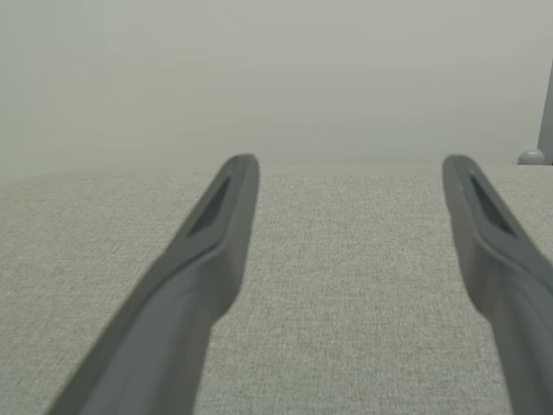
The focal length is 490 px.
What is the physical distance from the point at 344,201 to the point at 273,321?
0.445 feet

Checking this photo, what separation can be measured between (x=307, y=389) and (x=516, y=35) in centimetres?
58.3

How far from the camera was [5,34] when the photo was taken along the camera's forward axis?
783mm

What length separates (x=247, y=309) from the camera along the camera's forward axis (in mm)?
303

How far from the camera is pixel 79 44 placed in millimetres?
768

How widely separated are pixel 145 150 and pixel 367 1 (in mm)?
442

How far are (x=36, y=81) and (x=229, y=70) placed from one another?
31.6 centimetres

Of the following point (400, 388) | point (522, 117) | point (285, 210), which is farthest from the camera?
point (522, 117)

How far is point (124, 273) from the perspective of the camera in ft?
1.143

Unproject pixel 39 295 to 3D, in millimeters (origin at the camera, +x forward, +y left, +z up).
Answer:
(343, 146, -53)

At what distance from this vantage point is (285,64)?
2.347 ft

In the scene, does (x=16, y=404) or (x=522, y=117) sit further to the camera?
(x=522, y=117)

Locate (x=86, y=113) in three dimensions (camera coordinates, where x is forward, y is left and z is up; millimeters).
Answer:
(834, 304, 155)

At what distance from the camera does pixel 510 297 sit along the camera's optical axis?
0.071 m

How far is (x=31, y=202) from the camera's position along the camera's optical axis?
1.553ft

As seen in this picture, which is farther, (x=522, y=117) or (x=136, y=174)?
(x=522, y=117)

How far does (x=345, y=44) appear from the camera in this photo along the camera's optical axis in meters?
0.678

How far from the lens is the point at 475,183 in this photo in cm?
9.1

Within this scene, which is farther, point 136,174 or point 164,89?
point 164,89

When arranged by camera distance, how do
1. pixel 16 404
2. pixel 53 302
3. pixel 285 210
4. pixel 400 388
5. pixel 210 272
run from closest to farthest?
1. pixel 210 272
2. pixel 400 388
3. pixel 16 404
4. pixel 53 302
5. pixel 285 210

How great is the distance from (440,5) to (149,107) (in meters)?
0.476

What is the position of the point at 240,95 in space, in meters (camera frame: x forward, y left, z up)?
(0.760, 0.056, 0.174)

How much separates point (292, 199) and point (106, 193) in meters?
0.171
